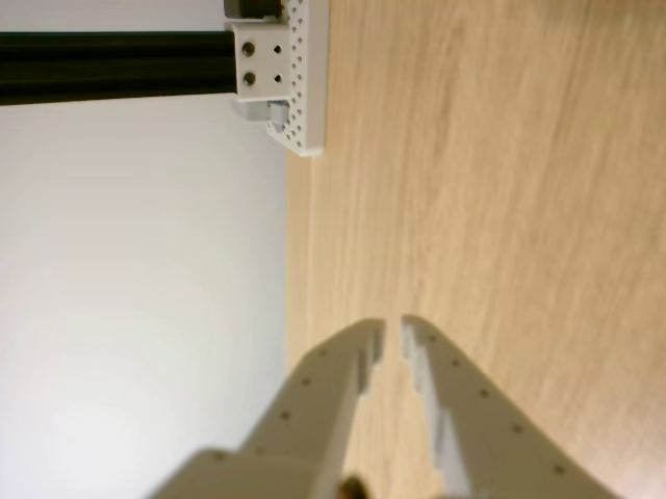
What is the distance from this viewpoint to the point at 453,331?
27.0 centimetres

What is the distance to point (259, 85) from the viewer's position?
1.094 feet

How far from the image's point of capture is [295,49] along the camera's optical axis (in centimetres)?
33.3

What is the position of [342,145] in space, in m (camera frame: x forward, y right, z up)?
(0.340, 0.014, 0.066)

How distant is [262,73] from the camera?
33.1cm

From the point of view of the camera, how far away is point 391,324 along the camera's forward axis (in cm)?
32.6

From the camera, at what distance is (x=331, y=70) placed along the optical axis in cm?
33.2

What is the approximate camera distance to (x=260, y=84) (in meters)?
0.334

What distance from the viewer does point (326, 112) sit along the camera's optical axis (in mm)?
350

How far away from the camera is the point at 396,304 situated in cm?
31.6

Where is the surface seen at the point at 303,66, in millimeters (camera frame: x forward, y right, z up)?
(329, -15, 124)
